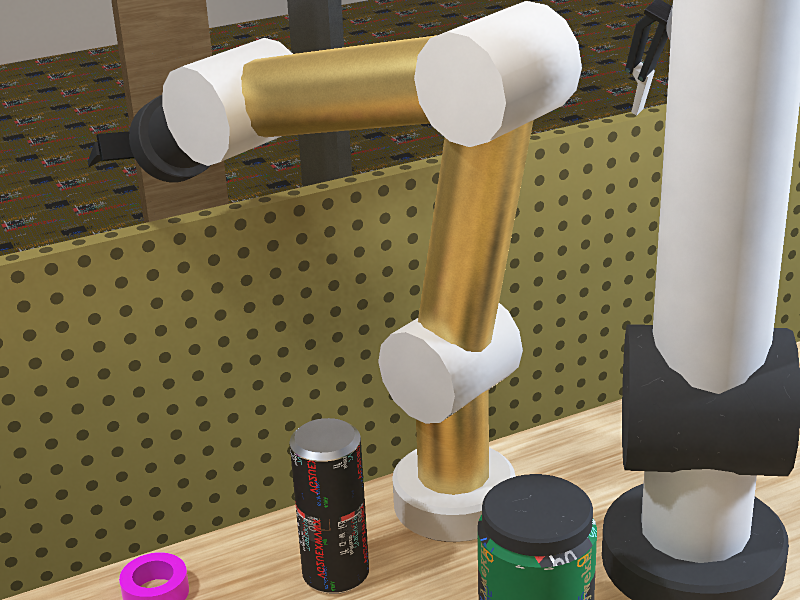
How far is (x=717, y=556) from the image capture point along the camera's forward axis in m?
0.99

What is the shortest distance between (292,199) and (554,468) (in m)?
0.36

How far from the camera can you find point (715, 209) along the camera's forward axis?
84.8cm

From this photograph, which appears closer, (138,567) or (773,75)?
(773,75)

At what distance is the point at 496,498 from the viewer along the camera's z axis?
3.022ft

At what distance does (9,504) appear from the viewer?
4.215 feet

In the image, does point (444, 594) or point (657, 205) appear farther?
point (657, 205)

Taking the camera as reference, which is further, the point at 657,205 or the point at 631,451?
the point at 657,205

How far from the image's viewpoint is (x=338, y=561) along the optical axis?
1.00m

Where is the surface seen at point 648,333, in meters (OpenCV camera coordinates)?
(0.179, 0.024, 0.949)

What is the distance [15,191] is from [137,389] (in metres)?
2.88

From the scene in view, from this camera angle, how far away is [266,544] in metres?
1.08

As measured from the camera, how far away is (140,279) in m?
1.25

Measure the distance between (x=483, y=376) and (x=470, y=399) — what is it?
0.02 m

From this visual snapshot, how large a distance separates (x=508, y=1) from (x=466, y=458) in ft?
15.50

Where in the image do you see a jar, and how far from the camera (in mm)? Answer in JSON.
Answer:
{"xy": [536, 541], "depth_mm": 881}

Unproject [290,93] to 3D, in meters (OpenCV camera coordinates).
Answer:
(-0.080, -0.151, 0.963)

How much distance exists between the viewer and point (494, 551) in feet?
2.95
